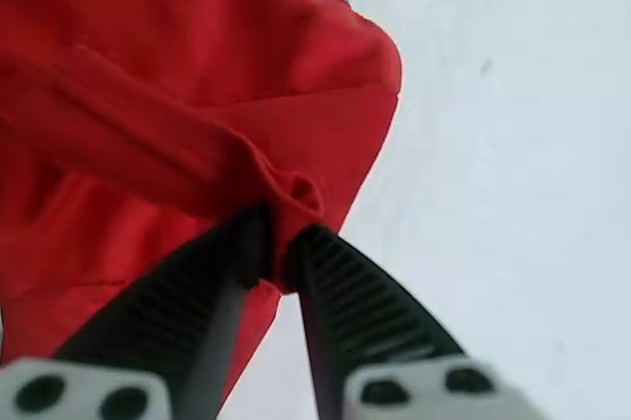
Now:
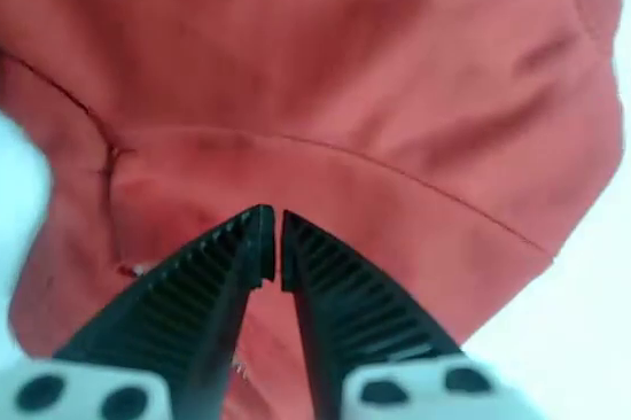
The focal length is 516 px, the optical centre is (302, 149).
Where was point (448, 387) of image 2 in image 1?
on the gripper
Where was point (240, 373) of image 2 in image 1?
hidden
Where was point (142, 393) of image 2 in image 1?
on the gripper
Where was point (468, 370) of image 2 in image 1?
on the gripper
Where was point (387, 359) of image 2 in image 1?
on the gripper
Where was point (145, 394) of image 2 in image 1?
on the gripper
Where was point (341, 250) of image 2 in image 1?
on the gripper
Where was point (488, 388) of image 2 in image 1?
on the gripper
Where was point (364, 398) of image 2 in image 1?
on the gripper
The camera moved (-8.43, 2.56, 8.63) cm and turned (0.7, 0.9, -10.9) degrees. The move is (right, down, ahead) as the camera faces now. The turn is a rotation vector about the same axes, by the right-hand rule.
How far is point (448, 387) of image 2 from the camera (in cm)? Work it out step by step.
Match in image 1: it moves with the camera, so can't triangulate
Depth by eye ≈ 7.6 cm
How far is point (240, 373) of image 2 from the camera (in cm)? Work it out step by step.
Match in image 1: hidden, so can't triangulate
Depth by eye ≈ 17.6 cm
